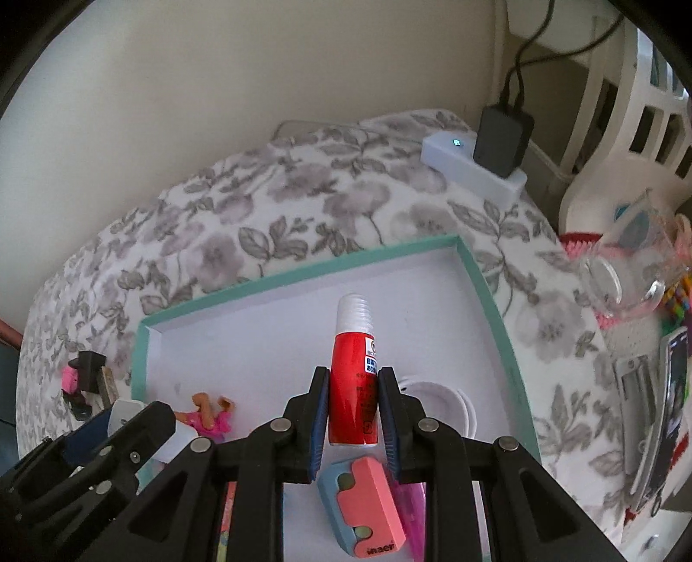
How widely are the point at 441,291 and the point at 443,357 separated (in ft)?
0.168

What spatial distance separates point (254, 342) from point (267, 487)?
0.515 feet

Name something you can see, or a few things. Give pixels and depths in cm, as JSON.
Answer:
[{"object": "red glue tube", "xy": [353, 385], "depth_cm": 11.2}]

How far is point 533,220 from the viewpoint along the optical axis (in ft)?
0.705

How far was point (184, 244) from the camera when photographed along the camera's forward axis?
266 millimetres

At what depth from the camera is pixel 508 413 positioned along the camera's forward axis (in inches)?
5.83

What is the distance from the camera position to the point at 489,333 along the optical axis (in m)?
0.166

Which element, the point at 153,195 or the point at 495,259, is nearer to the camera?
the point at 495,259

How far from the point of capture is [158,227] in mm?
296

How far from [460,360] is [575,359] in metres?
0.106

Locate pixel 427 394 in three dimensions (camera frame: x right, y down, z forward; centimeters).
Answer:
(5.0, 5.9, 16.4)

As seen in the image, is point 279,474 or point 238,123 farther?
point 238,123

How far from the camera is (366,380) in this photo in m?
0.114

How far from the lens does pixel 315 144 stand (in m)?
0.309

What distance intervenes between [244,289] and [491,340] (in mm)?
185

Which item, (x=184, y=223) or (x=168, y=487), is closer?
(x=168, y=487)

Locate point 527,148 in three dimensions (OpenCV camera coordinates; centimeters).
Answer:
(25.3, -22.3, 26.9)

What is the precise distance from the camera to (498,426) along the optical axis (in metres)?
0.148
